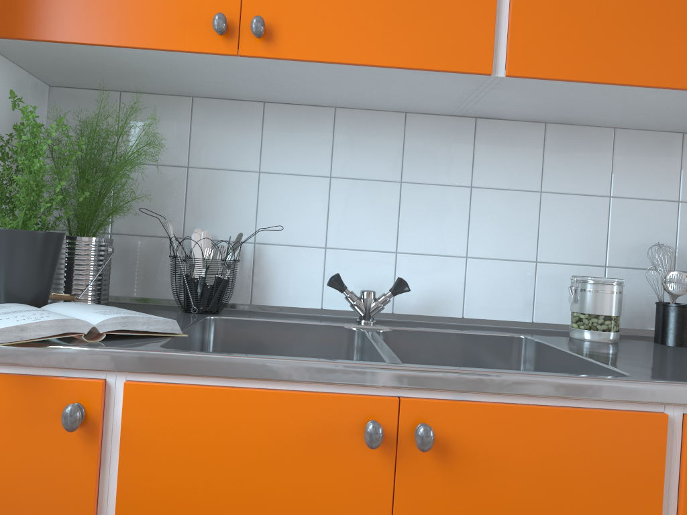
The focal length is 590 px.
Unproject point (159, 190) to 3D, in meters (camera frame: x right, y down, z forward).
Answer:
(-0.43, -0.16, 1.55)

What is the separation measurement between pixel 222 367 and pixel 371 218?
0.78m

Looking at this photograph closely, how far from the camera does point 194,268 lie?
1480 millimetres

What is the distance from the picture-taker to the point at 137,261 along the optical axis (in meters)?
1.55

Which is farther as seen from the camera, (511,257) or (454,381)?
(511,257)

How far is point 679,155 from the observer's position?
1.59m

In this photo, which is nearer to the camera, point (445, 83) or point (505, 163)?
point (445, 83)

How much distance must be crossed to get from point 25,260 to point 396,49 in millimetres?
816

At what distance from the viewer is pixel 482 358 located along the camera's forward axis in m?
1.40

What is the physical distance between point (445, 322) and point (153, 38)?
973mm

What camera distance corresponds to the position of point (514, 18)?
3.98ft

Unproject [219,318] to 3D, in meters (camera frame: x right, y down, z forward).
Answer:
(-0.25, 0.16, 1.38)

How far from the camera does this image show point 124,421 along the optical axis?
88cm

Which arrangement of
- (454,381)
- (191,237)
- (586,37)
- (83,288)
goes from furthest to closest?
(191,237), (83,288), (586,37), (454,381)

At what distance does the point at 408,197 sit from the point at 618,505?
879mm

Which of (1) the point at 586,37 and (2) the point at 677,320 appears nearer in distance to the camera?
(1) the point at 586,37

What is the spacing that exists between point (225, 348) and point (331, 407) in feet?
1.80

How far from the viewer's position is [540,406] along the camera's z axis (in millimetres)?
900

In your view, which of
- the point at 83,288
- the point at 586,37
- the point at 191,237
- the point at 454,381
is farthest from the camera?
the point at 191,237

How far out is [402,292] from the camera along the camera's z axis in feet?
4.71

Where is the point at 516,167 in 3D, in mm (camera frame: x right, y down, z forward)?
(505, -220, 1576)

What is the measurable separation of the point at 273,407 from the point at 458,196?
892mm

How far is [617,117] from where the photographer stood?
1485mm
